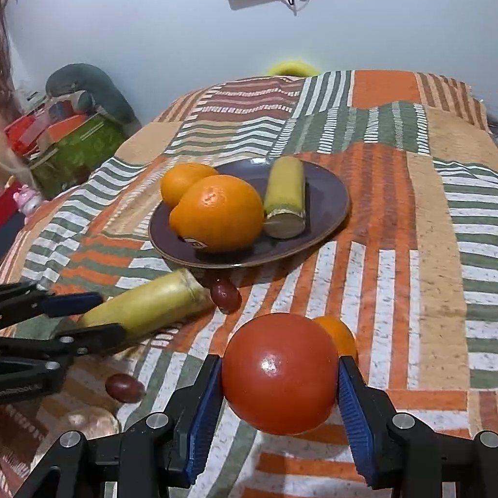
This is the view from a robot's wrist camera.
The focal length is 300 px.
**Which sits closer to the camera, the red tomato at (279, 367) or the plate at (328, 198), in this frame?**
the red tomato

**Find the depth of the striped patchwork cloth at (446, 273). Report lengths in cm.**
approx. 19.7 centimeters

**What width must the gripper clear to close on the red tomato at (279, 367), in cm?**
approx. 4.2 centimeters

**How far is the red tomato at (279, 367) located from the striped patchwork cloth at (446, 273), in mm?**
approx. 163 millimeters

